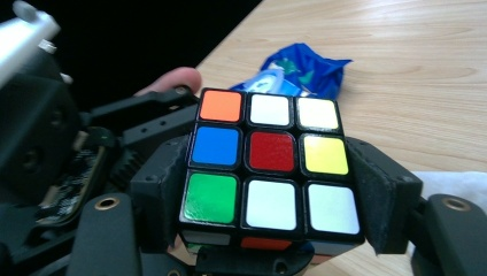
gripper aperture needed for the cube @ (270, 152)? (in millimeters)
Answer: ~53 millimeters
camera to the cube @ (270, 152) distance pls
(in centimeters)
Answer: ~8.2 centimeters
